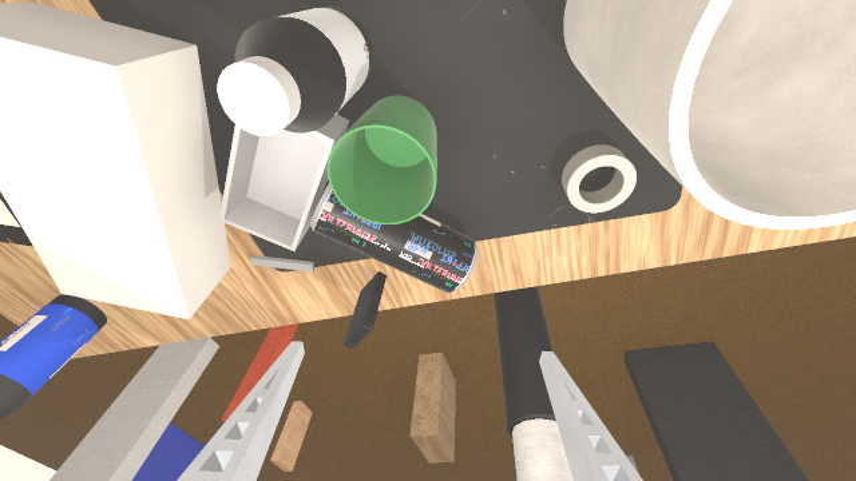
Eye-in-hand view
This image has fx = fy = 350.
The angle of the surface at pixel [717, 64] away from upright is 3°.
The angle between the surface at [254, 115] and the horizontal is 0°.
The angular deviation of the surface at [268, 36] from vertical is 30°.
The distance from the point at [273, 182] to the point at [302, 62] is 16.8 cm.
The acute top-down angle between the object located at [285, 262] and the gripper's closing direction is 2°.
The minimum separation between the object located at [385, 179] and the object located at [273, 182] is 0.8 cm.
